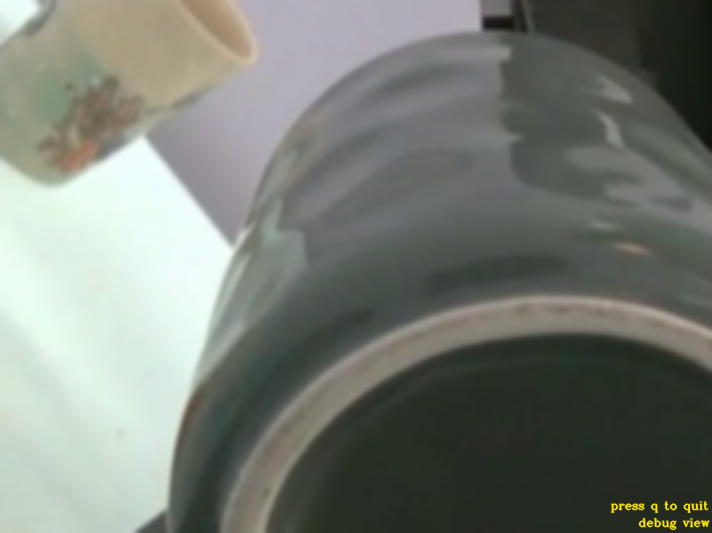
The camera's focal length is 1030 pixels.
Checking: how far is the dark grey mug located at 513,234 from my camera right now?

roughly 4.1 in

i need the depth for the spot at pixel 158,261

roughly 27.6 in

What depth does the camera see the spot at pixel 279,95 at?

roughly 32.2 in

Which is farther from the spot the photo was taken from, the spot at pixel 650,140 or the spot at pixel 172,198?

the spot at pixel 172,198

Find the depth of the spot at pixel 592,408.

roughly 4.1 in

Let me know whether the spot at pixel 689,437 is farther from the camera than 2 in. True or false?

true

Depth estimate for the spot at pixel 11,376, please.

roughly 20.2 in

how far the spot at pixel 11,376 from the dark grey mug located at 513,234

roughly 17.6 in

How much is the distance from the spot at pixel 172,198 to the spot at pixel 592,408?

roughly 27.1 in

